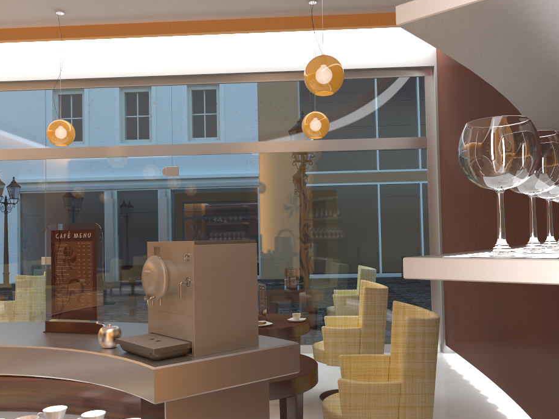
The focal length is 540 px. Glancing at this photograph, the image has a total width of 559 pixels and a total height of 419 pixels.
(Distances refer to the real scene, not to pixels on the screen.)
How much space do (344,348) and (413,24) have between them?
3873 millimetres

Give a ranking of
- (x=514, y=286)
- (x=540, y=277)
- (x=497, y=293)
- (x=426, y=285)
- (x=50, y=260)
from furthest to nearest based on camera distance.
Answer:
(x=426, y=285), (x=497, y=293), (x=514, y=286), (x=50, y=260), (x=540, y=277)

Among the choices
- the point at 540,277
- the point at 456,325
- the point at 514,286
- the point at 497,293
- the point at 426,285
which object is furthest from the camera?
the point at 426,285

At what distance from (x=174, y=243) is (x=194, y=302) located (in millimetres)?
202

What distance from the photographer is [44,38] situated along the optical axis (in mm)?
6393

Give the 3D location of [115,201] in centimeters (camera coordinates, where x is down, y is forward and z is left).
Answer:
(-10, 680, 209)

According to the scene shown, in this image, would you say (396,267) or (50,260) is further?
(396,267)

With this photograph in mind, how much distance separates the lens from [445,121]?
6341 millimetres

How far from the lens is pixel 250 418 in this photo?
68.0 inches

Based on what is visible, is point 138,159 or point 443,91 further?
point 138,159

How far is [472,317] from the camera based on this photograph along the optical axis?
17.9 feet

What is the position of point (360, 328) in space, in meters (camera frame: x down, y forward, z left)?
(0.99, 4.48, -0.67)

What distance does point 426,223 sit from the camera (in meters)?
6.66

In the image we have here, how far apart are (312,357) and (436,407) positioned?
2.12 metres

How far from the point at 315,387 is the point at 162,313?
3.75 metres

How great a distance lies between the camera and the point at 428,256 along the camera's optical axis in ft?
2.97

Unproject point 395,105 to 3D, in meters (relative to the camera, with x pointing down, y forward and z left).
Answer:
(-1.29, 6.75, -1.45)

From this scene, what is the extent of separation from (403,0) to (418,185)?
2154mm

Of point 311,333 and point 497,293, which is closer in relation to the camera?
point 497,293

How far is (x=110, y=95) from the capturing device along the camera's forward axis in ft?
22.6

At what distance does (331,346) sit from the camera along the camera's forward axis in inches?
177

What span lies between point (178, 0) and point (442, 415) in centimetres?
479

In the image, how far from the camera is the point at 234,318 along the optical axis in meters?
1.67
